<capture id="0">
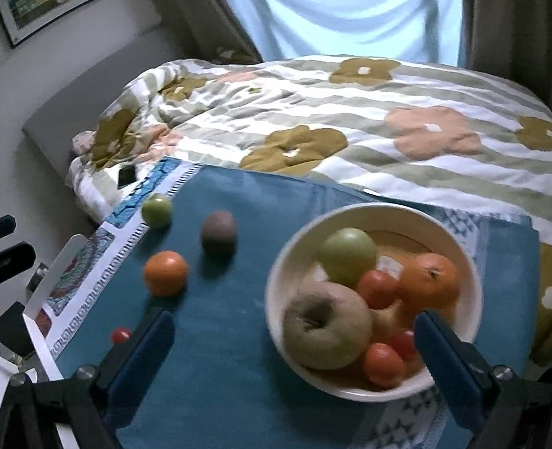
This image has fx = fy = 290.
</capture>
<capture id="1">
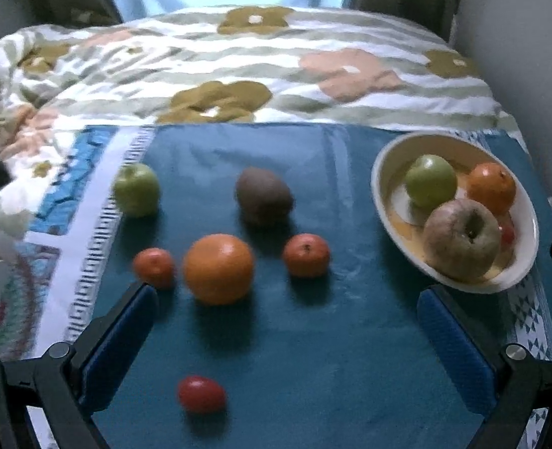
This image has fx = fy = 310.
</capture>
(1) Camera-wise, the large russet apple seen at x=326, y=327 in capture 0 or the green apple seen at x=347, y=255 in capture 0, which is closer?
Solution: the large russet apple
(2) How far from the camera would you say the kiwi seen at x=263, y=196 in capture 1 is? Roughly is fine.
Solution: 27 centimetres
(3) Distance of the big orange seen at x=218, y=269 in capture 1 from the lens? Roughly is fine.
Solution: 22 centimetres
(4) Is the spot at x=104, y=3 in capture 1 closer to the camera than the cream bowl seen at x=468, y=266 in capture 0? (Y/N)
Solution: N
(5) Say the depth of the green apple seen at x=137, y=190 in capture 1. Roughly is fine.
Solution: 27 centimetres
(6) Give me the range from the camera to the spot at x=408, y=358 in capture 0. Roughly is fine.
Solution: 19 centimetres
